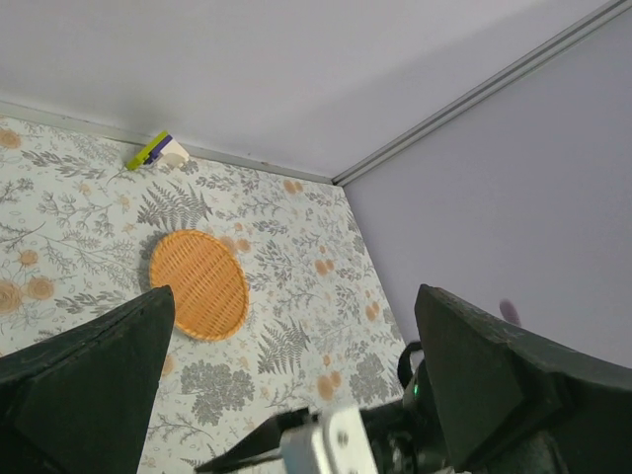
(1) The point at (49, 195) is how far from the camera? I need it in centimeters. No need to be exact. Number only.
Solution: 53
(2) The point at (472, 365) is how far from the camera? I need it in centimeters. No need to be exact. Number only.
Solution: 10
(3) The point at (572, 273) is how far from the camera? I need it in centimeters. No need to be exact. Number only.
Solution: 90
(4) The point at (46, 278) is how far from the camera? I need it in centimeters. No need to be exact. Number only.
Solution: 49
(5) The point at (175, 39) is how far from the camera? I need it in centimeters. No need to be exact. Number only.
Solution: 56
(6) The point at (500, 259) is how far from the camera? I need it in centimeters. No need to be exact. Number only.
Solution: 98
